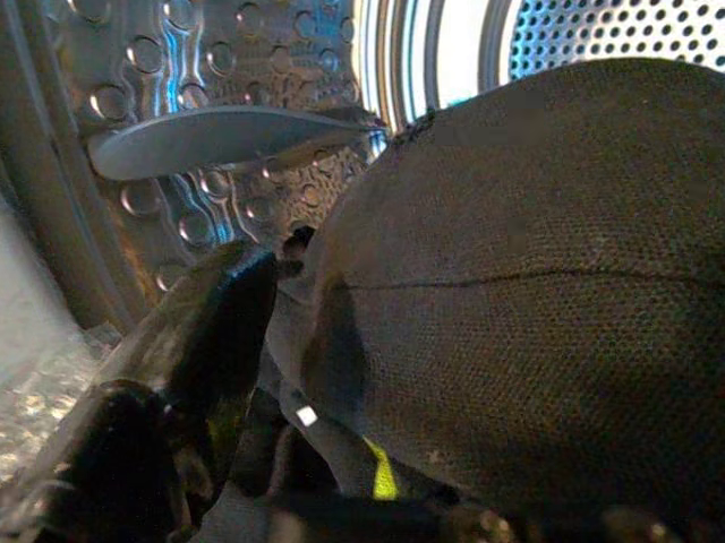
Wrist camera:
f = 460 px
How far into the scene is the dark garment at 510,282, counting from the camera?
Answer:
69 mm.
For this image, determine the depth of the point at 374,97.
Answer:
511 mm.
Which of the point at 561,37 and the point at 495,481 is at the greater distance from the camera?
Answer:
The point at 561,37.
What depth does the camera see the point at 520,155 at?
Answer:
83 mm.
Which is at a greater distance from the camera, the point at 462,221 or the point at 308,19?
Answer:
The point at 308,19.
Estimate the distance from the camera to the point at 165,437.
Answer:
59 mm.
